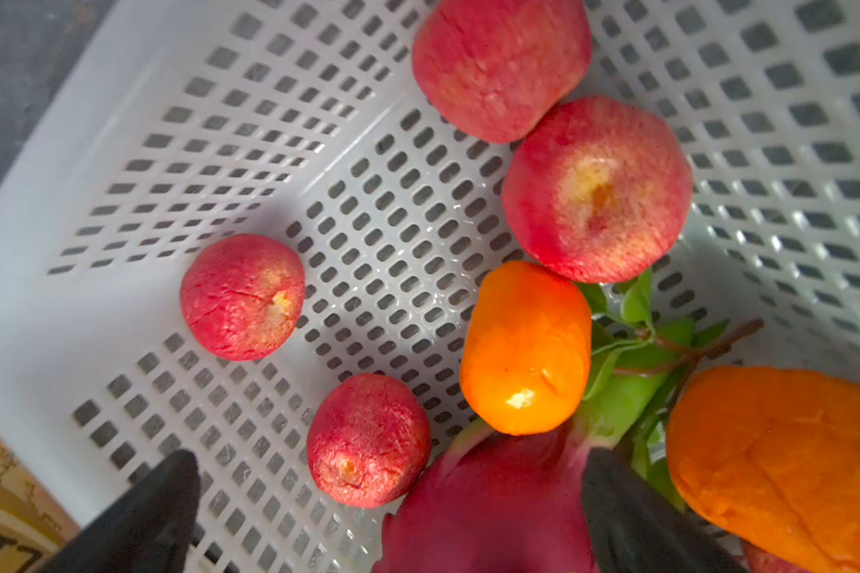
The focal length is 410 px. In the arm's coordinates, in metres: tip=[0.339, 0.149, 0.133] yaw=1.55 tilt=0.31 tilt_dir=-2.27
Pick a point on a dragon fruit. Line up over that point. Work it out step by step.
Dragon fruit: at (483, 507)
Spot straight below the gripper: (441, 283)
Gap right in the picture ≈ 0.025 m
Gap up in the picture ≈ -0.060 m
Picture right, in the arm's axes = (cos(yaw), sin(yaw)) = (cos(1.55), sin(1.55)) = (0.021, 1.000)
Picture up, in the arm's axes = (-sin(yaw), cos(yaw)) = (-1.000, 0.021)
Move = gap right × picture right + gap up × picture up = 0.025 × (0.021, 1.000) + (-0.060) × (-1.000, 0.021) = (0.061, 0.024) m
New position = tip + move = (0.339, 0.149) + (0.061, 0.024) = (0.400, 0.173) m
Distance to move = √(0.061² + 0.024²) = 0.066 m
Lined up before the move (within 0.02 m)? 0.066 ≥ 0.02, so no
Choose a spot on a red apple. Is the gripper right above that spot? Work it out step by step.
Red apple: at (369, 437)
Spot straight below the gripper: (441, 283)
Gap right in the picture ≈ -0.024 m
Gap up in the picture ≈ -0.051 m
Picture right, in the arm's axes = (cos(yaw), sin(yaw)) = (cos(1.55), sin(1.55)) = (0.021, 1.000)
Picture up, in the arm's axes = (-sin(yaw), cos(yaw)) = (-1.000, 0.021)
Move = gap right × picture right + gap up × picture up = -0.024 × (0.021, 1.000) + (-0.051) × (-1.000, 0.021) = (0.050, -0.025) m
New position = tip + move = (0.339, 0.149) + (0.050, -0.025) = (0.389, 0.124) m
Distance to move = √(0.050² + (-0.025)²) = 0.056 m
Lined up (within 0.02 m)? 0.056 ≥ 0.02, so no
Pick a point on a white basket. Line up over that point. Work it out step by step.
White basket: at (20, 266)
Spot straight below the gripper: (441, 283)
Gap right in the picture ≈ -0.122 m
Gap up in the picture ≈ 0.032 m
Picture right, in the arm's axes = (cos(yaw), sin(yaw)) = (cos(1.55), sin(1.55)) = (0.021, 1.000)
Picture up, in the arm's axes = (-sin(yaw), cos(yaw)) = (-1.000, 0.021)
Move = gap right × picture right + gap up × picture up = -0.122 × (0.021, 1.000) + 0.032 × (-1.000, 0.021) = (-0.035, -0.121) m
New position = tip + move = (0.339, 0.149) + (-0.035, -0.121) = (0.304, 0.028) m
Distance to move = √((-0.035)² + (-0.121)²) = 0.126 m
Lined up before the move (within 0.02 m)? 0.126 ≥ 0.02, so no
